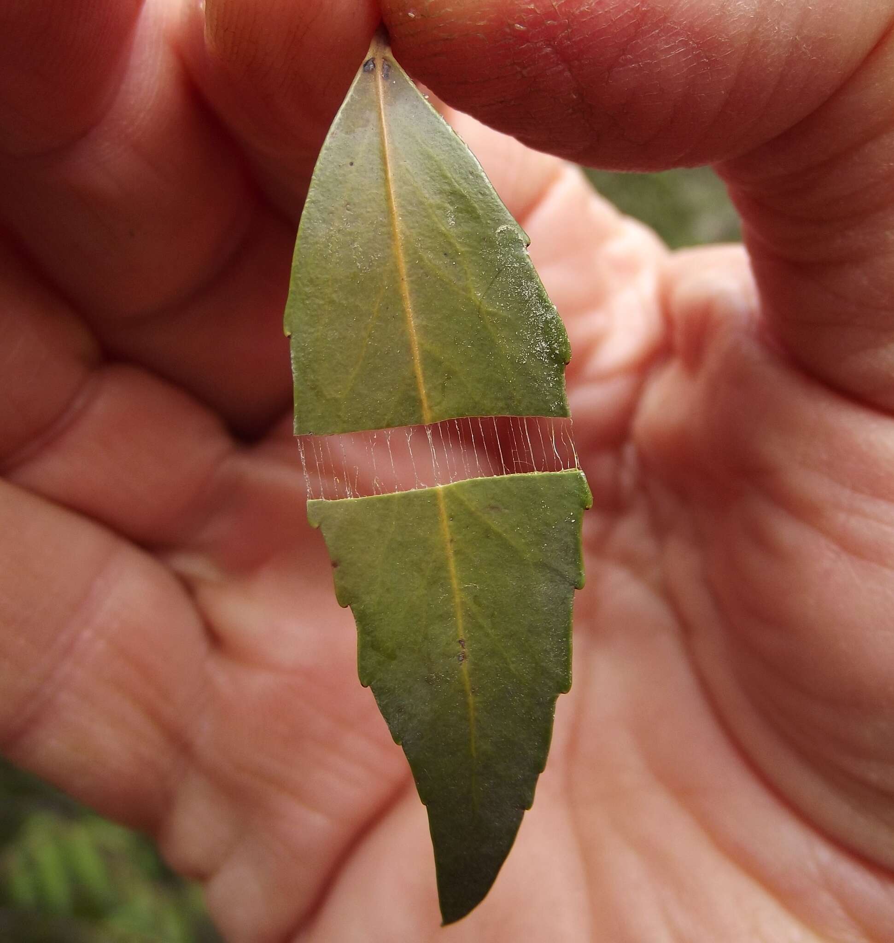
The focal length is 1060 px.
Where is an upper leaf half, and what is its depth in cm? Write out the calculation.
Pixel: (413, 278)
Edges: (373, 43), (447, 417)
Apparent size = √((447 - 373)² + (417 - 43)²) = 381 px
Physical size ≈ 3.3 cm
Depth = focal length · physical size / apparent size = 1060 · 3.3 / 381 = 9.2 cm
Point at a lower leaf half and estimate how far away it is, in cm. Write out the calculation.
Pixel: (466, 647)
Edges: (458, 485), (473, 904)
Apparent size = √((473 - 458)² + (904 - 485)²) = 419 px
Physical size ≈ 3.7 cm
Depth = focal length · physical size / apparent size = 1060 · 3.7 / 419 = 9.4 cm
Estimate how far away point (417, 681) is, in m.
0.09
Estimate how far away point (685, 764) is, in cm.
13.8
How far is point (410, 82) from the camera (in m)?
0.10
